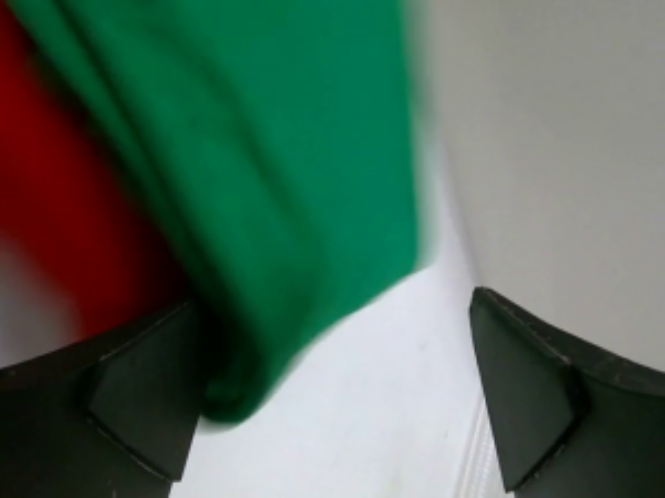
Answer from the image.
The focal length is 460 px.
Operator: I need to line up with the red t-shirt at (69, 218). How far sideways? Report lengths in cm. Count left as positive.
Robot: +7.3
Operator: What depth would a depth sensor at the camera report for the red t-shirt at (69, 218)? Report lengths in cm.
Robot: 12.2
